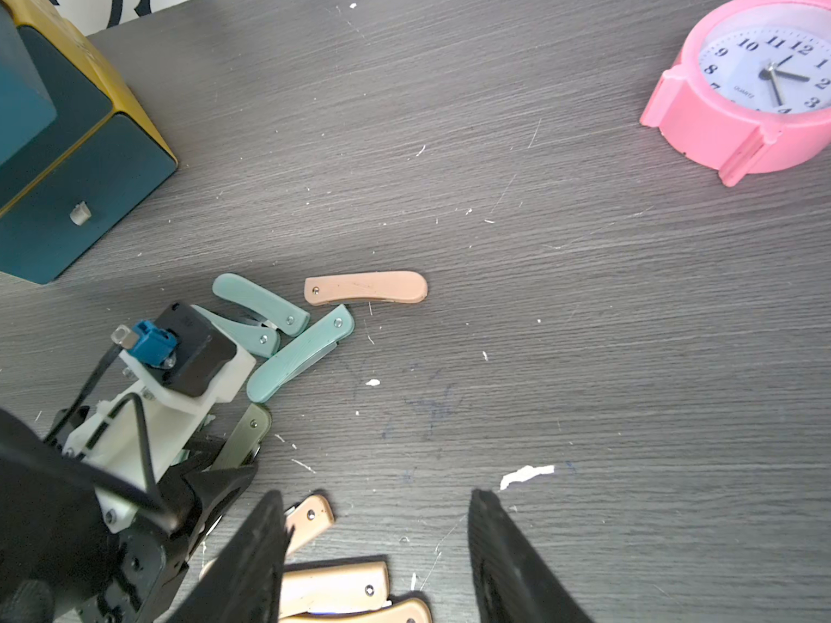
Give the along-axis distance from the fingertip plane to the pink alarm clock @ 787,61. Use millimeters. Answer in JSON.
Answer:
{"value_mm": 197}
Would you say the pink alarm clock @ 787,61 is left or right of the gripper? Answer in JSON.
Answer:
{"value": "right"}
